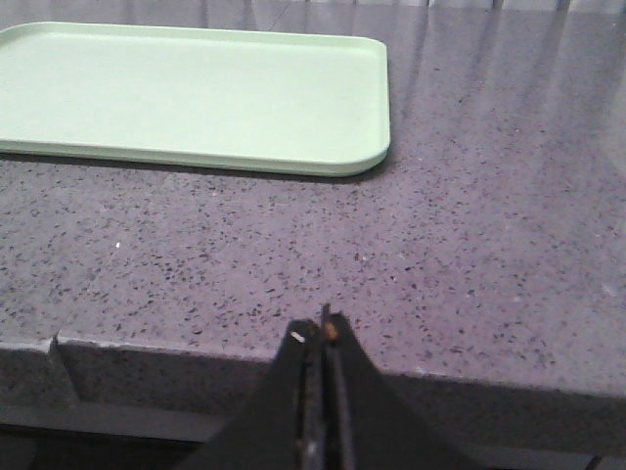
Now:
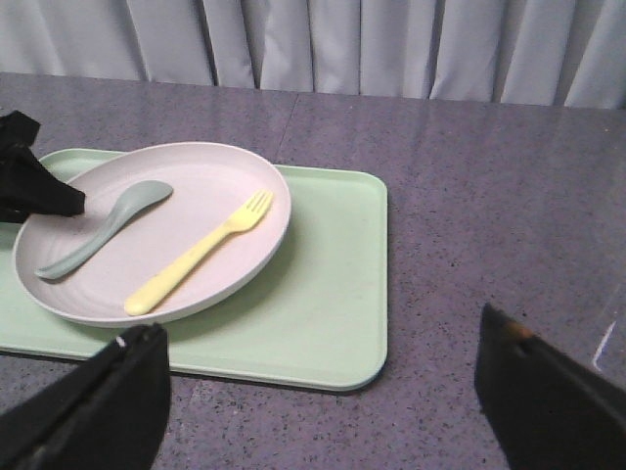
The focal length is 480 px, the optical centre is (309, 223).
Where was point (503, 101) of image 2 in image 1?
[504, 7]
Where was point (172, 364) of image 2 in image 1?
[142, 152]
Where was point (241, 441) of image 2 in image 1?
[220, 213]
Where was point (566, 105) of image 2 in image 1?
[571, 9]
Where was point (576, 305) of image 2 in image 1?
[600, 126]
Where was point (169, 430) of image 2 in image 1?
[135, 206]
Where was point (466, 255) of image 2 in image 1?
[474, 95]
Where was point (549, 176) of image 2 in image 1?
[559, 49]
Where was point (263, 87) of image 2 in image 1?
[253, 1]
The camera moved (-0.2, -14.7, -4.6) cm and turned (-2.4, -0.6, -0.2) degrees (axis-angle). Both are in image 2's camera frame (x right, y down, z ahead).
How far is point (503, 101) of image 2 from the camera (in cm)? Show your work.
Same point in image 1: (504, 7)
Lens distortion: small
With the camera's turn undone = (504, 7) rotated by (2.4, 0.6, 0.2) degrees = (515, -18)
Disparity in y = -18 − 101 = -119 px
Pixels from centre = -18 − 223 = -241 px
Depth = (focal length × move down − pixels from centre × move ahead) / disparity = (480 × (-14.7) − (-241) × (-4.6)) / (-119) = (-7056 − 1108.6) / (-119) = -8164.6 / (-119) = 68.6 cm
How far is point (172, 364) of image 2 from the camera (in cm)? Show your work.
Same point in image 1: (142, 152)
Lens distortion: small
With the camera's turn undone = (142, 152) rotated by (2.4, 0.6, 0.2) degrees = (147, 131)
Disparity in y = 131 − 364 = -233 px
Pixels from centre = 131 − 223 = -92 px
Depth = (focal length × move down − pixels from centre × move ahead) / disparity = (480 × (-14.7) − (-92) × (-4.6)) / (-233) = (-7056 − 423.2) / (-233) = -7479.2 / (-233) = 32.1 cm
